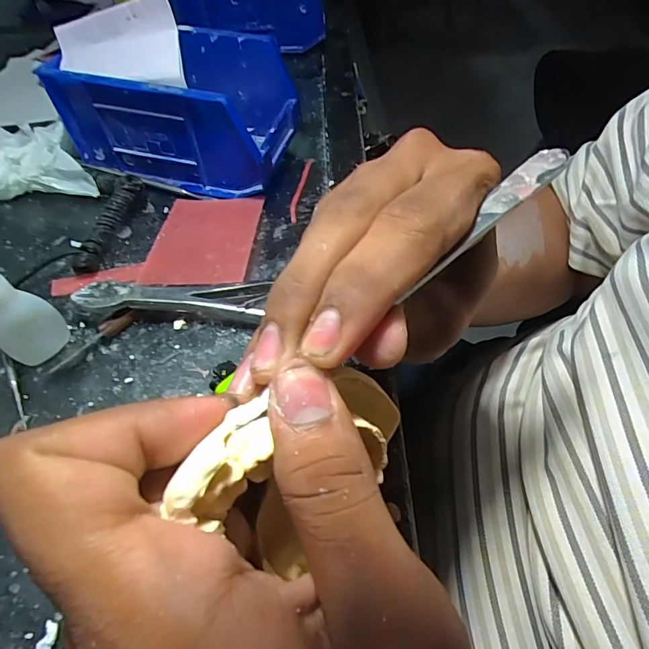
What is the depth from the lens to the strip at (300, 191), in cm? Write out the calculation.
Edges: (310, 158), (291, 223)
Physical size across the view ≈ 5.7 cm
Size in pixels = √((310 − 291)² + (223 − 158)²) = 68 px
Focal length ≈ 440 px
Distance from the camera = focal length × physical size / size in pixels = 440 × 5.7 / 68 = 36.9 cm
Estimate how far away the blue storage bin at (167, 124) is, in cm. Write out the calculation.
Edges: (36, 74), (298, 101)
Physical size across the view ≈ 22.0 cm
Size in pixels = √((298 − 36)² + (101 − 74)²) = 263 px
Distance from the camera = focal length × physical size / size in pixels = 440 × 22.0 / 263 = 36.8 cm
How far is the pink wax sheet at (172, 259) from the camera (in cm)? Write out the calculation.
Edges: (52, 281), (248, 266)
Physical size across the view ≈ 14.8 cm
Size in pixels = √((248 − 52)² + (281 − 266)²) = 197 px
Distance from the camera = focal length × physical size / size in pixels = 440 × 14.8 / 197 = 33.1 cm
